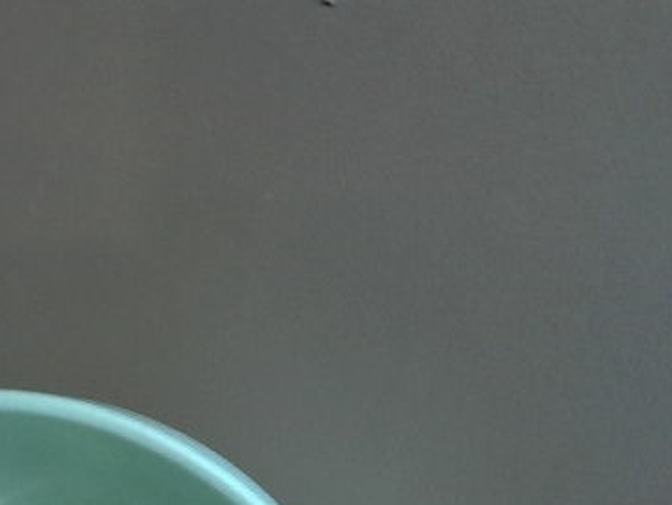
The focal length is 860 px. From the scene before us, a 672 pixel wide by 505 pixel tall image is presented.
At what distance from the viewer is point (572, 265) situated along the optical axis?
0.18 meters

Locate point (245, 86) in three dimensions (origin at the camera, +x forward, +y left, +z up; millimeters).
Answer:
(186, 20, 36)

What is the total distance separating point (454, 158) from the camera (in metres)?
0.18

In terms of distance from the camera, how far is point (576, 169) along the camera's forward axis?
18.3cm

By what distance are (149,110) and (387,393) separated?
80 millimetres

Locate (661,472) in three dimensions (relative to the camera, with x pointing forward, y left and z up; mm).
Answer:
(181, -67, -46)

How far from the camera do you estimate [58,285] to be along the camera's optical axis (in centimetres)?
18.7

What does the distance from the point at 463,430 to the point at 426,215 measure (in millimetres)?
46

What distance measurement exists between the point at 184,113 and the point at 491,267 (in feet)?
0.24

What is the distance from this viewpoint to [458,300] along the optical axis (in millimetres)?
183

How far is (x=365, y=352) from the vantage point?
0.603ft

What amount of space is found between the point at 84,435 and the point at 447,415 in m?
0.08

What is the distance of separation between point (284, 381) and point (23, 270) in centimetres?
6.4

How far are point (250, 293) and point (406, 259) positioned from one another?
0.111 feet

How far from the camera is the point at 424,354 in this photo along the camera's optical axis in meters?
0.18

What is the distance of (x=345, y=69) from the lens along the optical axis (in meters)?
0.18

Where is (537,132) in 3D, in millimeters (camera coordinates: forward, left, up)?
(184, -41, 24)

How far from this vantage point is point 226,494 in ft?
0.58
